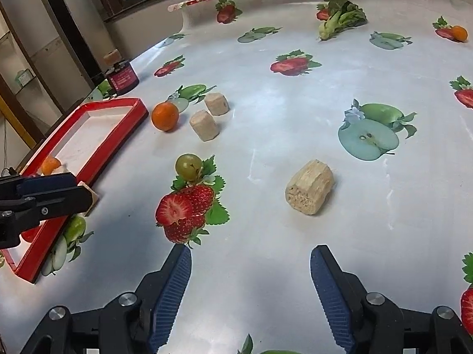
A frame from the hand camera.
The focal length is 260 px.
Which has less clearance from the photo's bottom edge, the beige cylindrical chunk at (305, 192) or the small orange fruit at (165, 114)?
the beige cylindrical chunk
Which direction word would mislead someone about where the small orange fruit at (165, 114) is relative to the beige cylindrical chunk, left or right?
right
If someone meant to list the beige cylindrical chunk and the small orange fruit at (165, 114) from right to left but mistakenly went left to right, which would they name first, the small orange fruit at (165, 114) or the beige cylindrical chunk?
the small orange fruit
First claim: the small orange fruit at (165, 114) is not nearer the camera than the beige cylindrical chunk. Second claim: the beige cylindrical chunk is not nearer the camera than the small orange fruit at (165, 114). Which is accurate, the first claim or the second claim?
the first claim
